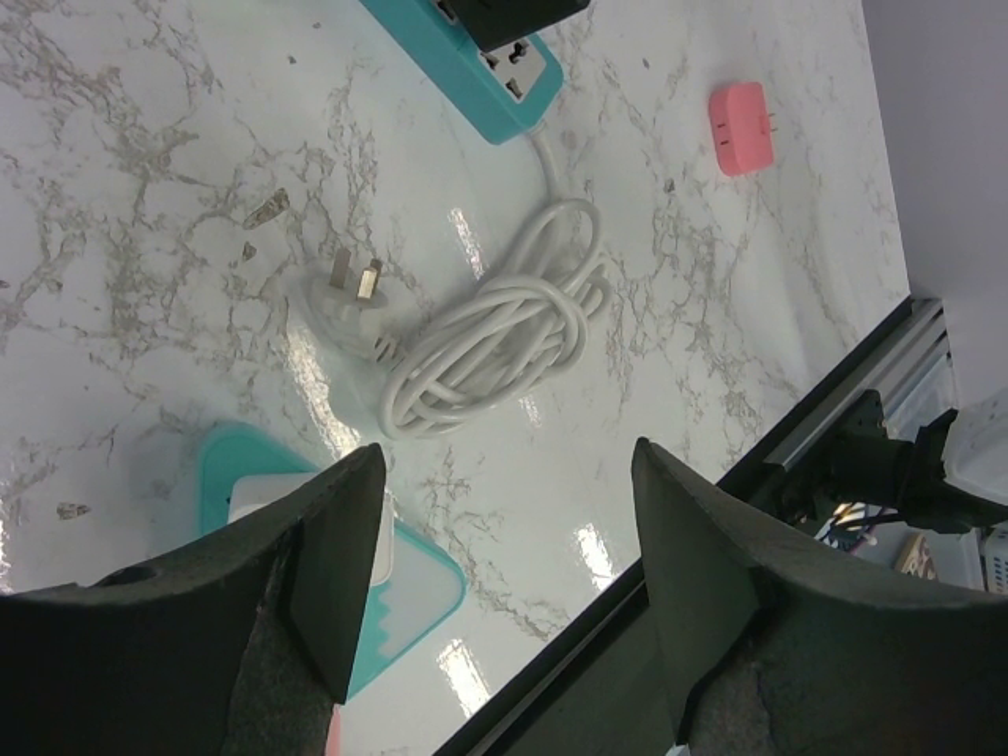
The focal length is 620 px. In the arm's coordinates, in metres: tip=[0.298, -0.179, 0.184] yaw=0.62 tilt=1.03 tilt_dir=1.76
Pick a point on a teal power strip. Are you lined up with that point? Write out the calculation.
Teal power strip: at (501, 90)
Spot straight below the gripper: (301, 423)
Gap right in the image ≈ 0.091 m
Gap up in the image ≈ 0.170 m
Image right, in the arm's axes = (cos(yaw), sin(yaw)) = (cos(0.62), sin(0.62)) = (0.814, 0.581)
Image up, in the arm's axes = (-sin(yaw), cos(yaw)) = (-0.581, 0.814)
Move = gap right * image right + gap up * image up = 0.091 * (0.814, 0.581) + 0.170 * (-0.581, 0.814) = (-0.025, 0.191) m
New position = tip + move = (0.298, -0.179) + (-0.025, 0.191) = (0.273, 0.012) m
Distance to move = sqrt((-0.025)^2 + 0.191^2) = 0.193 m
Lined up (within 0.02 m)? 0.193 >= 0.02, so no
